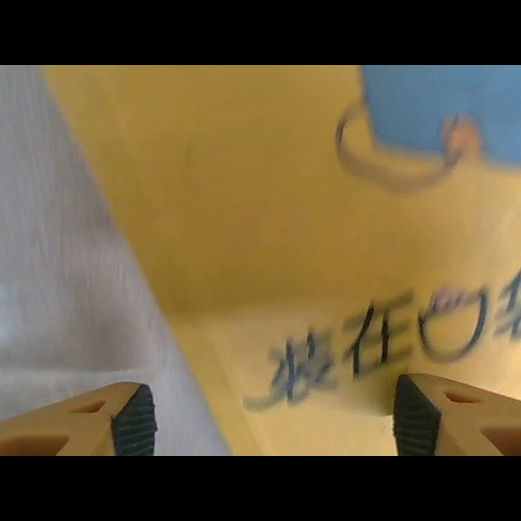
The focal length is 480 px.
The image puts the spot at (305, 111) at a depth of 3 inches.
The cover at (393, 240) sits 3 inches from the camera.
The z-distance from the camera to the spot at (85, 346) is 4 inches.
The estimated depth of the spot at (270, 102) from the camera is 3 inches.
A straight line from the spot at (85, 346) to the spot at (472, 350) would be 3 inches long.
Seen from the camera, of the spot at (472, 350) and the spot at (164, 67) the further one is the spot at (472, 350).
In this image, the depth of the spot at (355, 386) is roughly 4 inches.
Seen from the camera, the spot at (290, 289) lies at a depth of 3 inches.
